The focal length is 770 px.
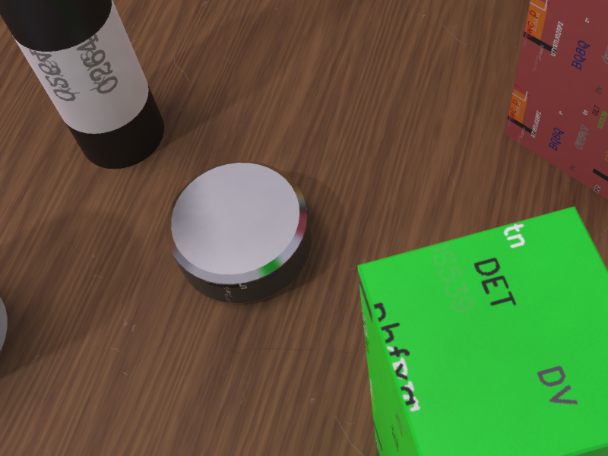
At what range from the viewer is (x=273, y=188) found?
464 millimetres

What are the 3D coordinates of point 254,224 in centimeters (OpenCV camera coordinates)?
(-2.9, -0.2, 45.2)

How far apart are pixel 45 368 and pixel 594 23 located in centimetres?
35.9

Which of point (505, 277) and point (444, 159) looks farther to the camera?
point (444, 159)

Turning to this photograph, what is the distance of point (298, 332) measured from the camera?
453 mm

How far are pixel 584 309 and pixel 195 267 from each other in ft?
0.860

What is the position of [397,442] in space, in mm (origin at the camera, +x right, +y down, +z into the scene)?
(33, 75, 271)

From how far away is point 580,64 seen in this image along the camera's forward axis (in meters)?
0.412

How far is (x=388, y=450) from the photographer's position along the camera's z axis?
12.87 inches

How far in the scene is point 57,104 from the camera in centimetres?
47.8

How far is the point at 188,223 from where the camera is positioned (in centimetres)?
45.8

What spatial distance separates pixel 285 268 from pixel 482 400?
24.3 cm

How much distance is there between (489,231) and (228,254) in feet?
0.752

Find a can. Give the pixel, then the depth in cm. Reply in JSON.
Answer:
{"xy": [239, 232], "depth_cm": 45.1}

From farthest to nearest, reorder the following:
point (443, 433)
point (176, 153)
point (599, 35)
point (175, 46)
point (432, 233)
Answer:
point (175, 46) → point (176, 153) → point (432, 233) → point (599, 35) → point (443, 433)

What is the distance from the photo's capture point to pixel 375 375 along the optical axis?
290mm

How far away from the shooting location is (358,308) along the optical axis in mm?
456

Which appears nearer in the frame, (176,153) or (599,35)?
(599,35)
